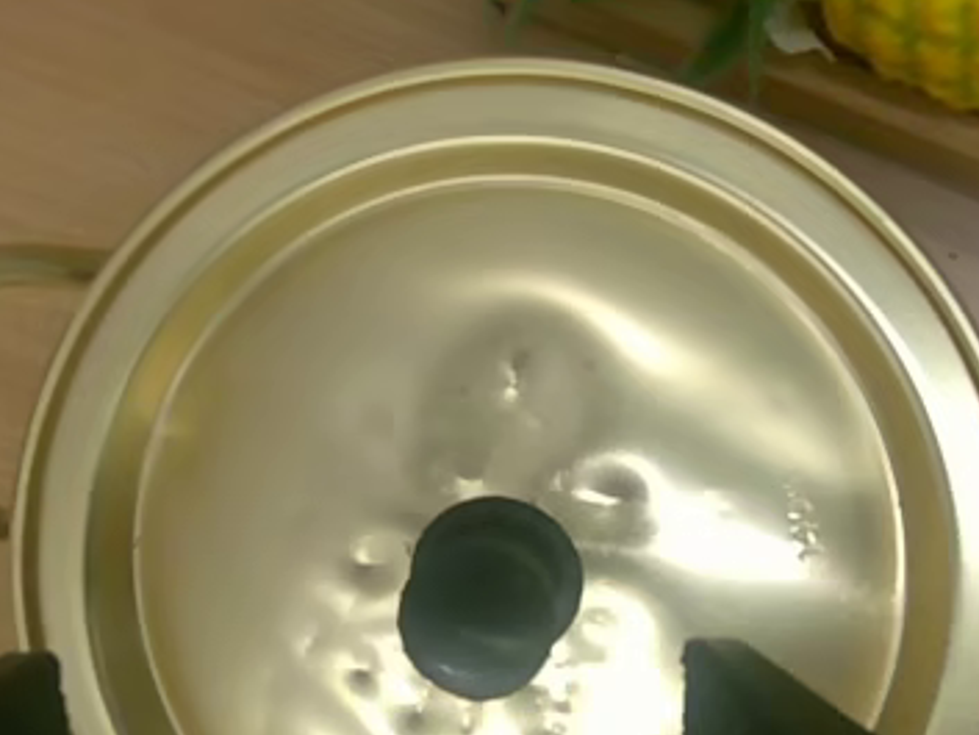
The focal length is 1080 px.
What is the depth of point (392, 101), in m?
0.17
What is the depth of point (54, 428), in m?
0.18
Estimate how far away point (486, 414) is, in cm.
17.9
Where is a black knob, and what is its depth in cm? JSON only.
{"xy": [492, 597], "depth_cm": 15.4}
